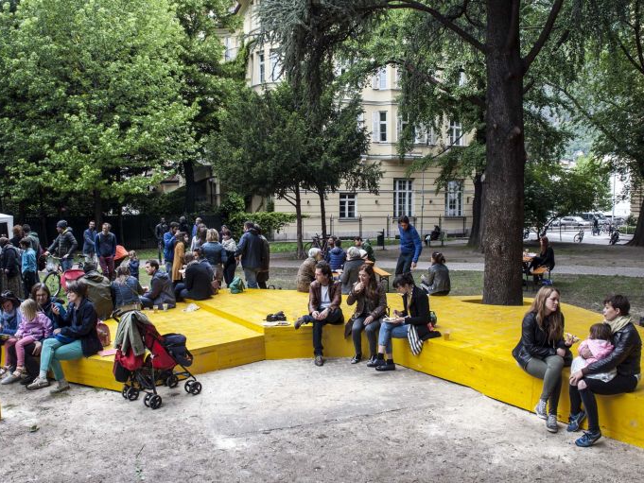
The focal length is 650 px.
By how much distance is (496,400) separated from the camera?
7912mm

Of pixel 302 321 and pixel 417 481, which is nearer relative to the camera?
pixel 417 481

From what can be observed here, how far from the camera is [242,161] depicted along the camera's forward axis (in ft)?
83.1

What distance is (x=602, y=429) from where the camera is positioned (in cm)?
672

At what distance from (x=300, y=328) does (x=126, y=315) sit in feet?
10.5

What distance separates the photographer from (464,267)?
23.4m

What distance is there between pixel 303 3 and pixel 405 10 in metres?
14.2

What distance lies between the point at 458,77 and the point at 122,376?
21987mm

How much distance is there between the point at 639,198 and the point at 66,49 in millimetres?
36466

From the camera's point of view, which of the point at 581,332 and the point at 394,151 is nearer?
the point at 581,332

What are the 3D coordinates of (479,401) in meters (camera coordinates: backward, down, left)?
(-7.92, 1.94, -1.92)

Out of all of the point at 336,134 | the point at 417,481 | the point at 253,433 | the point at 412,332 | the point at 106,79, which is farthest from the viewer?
the point at 106,79

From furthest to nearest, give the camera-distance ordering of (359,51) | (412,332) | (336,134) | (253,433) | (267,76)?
(267,76), (336,134), (359,51), (412,332), (253,433)

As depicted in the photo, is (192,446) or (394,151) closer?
(192,446)

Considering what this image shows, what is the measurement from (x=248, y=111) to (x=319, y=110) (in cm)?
1201

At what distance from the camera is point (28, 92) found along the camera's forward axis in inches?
1213

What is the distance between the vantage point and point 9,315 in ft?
30.7

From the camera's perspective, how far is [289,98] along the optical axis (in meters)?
26.4

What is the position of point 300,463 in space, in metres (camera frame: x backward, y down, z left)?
(-6.16, 2.11, 0.21)

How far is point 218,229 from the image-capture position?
125ft

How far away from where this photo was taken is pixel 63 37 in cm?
3083

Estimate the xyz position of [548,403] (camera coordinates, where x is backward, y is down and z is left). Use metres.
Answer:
(-6.99, 1.73, -2.43)

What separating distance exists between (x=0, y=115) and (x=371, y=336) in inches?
1154
